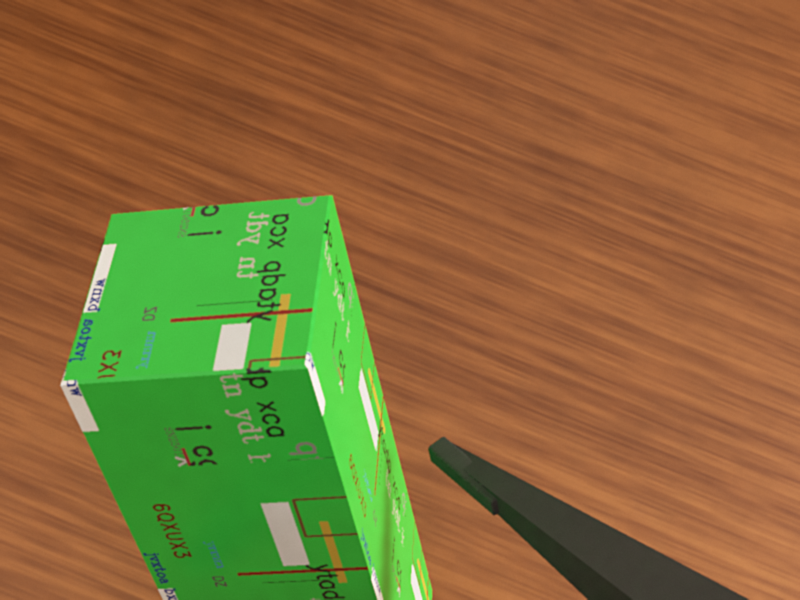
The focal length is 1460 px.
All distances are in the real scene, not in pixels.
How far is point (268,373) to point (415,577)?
Around 17.3 cm.
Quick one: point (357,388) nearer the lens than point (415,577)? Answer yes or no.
Yes.
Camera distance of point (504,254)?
Around 69.4 cm.
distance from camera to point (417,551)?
Around 53.8 cm.
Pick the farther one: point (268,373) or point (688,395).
Point (688,395).
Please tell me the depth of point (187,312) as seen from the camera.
Around 40.1 cm.
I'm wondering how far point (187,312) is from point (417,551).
Around 17.6 cm.
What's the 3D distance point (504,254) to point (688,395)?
Around 10.8 cm.
